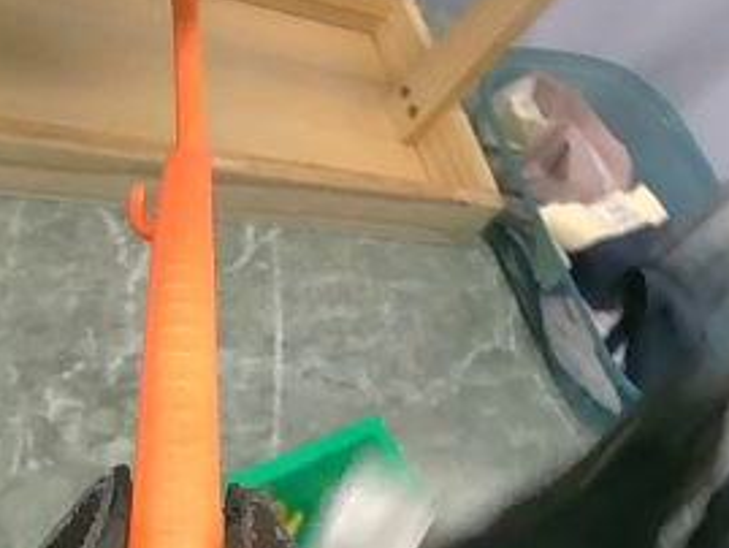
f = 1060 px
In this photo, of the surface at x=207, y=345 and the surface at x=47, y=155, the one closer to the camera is the surface at x=207, y=345.
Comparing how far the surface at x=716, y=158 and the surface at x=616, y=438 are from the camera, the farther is the surface at x=716, y=158.
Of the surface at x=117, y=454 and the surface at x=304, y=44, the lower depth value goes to the surface at x=117, y=454.
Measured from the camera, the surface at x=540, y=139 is 89.1 centimeters away.
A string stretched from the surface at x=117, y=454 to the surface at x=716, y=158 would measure 65.6 centimeters.
